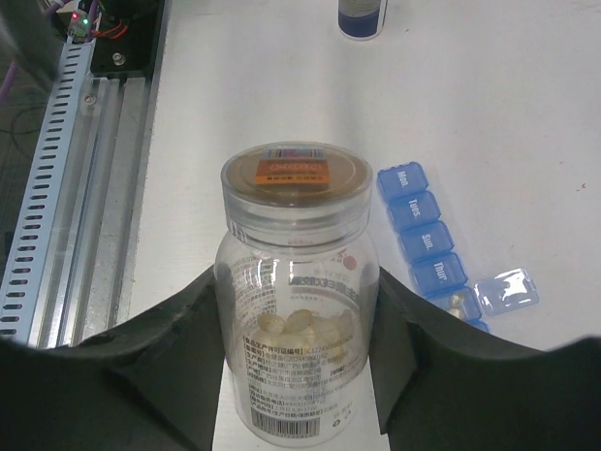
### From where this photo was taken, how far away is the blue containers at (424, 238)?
30.9 centimetres

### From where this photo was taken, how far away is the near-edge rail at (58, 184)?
37.7 centimetres

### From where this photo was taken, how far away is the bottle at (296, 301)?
9.6 centimetres

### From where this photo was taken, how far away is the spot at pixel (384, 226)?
33.7 centimetres

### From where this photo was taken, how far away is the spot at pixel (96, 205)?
36.6 centimetres

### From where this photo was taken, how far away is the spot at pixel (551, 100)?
36.8 centimetres

